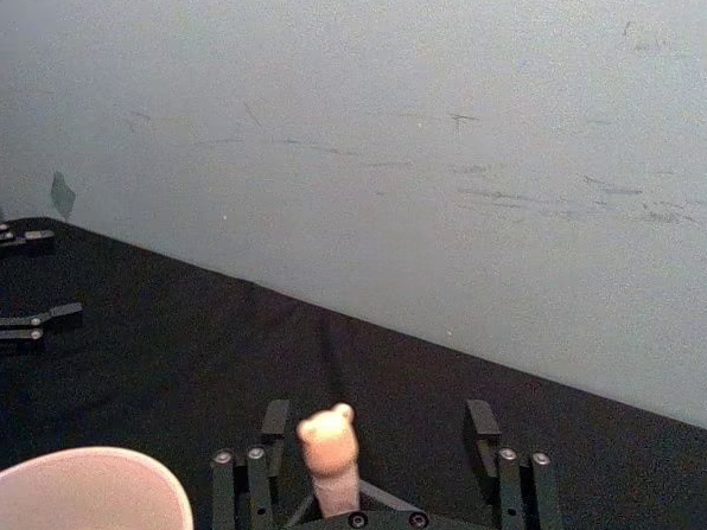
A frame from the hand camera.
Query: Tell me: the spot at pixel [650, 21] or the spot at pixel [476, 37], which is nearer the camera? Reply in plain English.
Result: Pretty sure it's the spot at pixel [650, 21].
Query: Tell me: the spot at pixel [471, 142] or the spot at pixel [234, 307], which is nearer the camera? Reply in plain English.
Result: Pretty sure it's the spot at pixel [471, 142].
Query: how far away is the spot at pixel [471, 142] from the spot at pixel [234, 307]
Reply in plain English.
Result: 0.304m
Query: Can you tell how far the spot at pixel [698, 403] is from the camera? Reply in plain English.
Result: Looks like 0.374m.
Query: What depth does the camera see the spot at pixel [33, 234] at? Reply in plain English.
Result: I'd say 0.340m.
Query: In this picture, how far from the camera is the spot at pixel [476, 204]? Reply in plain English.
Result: 0.403m or so.
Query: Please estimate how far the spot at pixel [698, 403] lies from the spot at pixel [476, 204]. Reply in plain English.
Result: About 0.242m, straight-line.
